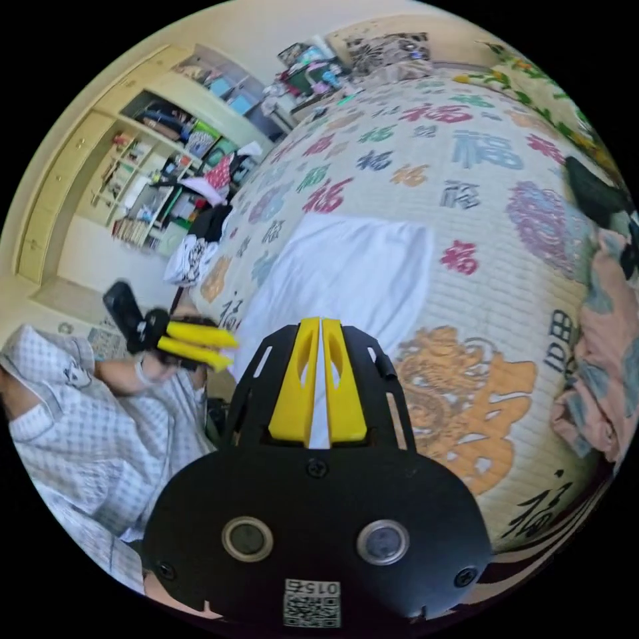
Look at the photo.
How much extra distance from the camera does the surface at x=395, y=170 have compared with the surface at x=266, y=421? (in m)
~0.198 meters.
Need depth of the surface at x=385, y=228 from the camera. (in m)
~0.247 meters.
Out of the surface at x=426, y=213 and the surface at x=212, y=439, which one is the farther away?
The surface at x=212, y=439.
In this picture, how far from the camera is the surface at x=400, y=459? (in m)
~0.045 meters.
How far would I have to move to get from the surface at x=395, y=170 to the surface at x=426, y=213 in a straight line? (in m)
~0.137 meters.
